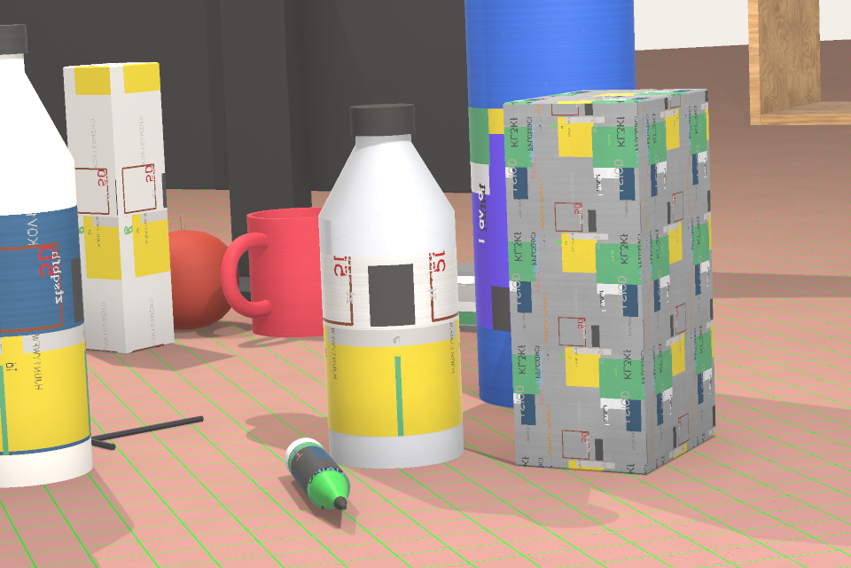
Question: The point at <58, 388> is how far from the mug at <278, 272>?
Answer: It comes to 16.0 inches.

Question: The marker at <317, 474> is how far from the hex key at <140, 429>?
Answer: It comes to 8.2 inches.

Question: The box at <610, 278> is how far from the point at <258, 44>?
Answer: It comes to 26.8 inches.

